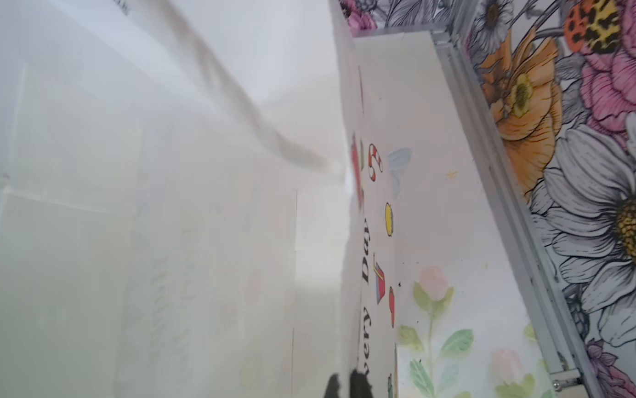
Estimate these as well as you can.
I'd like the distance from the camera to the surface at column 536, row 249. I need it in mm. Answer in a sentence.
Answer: It's about 467 millimetres away.
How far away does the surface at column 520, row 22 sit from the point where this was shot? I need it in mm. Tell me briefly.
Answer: Around 491 millimetres.
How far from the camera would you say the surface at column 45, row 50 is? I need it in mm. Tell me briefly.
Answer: Maybe 149 millimetres.
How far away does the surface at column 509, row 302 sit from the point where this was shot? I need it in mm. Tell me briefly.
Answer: 406 millimetres.
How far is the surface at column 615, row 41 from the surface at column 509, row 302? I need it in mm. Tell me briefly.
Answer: Close to 325 millimetres.
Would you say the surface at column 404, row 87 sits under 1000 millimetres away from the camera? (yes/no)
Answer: yes
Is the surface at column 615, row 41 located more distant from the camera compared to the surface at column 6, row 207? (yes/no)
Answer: yes
